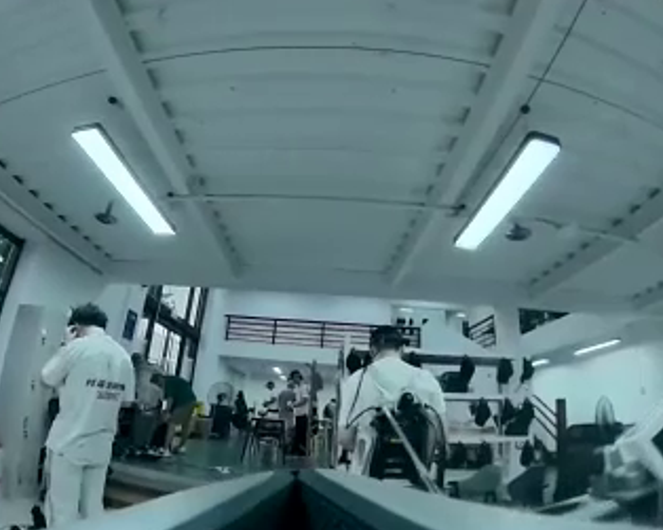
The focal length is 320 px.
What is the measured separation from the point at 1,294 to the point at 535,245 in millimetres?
5401

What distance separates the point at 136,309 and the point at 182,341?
0.900 meters

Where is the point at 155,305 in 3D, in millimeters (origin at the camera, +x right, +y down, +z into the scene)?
(-2638, 568, 4288)

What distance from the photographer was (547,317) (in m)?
5.361

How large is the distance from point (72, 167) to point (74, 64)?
1063 mm

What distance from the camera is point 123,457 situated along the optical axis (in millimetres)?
2945

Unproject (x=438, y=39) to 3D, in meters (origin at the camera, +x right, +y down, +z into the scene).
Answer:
(0.536, -1.094, 1.393)

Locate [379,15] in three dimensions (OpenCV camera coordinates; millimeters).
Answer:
(247, -1147, 1305)

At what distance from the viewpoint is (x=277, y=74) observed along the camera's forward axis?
159.3 centimetres

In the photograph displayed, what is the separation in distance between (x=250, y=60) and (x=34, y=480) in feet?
12.204

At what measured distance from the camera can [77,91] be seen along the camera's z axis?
1.498 m

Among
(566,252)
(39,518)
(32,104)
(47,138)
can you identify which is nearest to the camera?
(39,518)

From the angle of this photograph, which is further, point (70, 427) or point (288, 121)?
point (288, 121)

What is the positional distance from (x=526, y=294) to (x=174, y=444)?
520.4 centimetres

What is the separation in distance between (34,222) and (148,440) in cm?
320.0

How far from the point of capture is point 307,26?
135.5 centimetres

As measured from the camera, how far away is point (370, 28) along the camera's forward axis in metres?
1.366

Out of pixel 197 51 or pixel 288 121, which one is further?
pixel 288 121

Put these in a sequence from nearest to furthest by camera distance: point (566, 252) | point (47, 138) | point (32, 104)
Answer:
point (32, 104) → point (47, 138) → point (566, 252)

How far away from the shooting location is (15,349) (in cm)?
198.2

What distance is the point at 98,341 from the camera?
133.9cm

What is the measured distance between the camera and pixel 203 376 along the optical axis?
4.614m
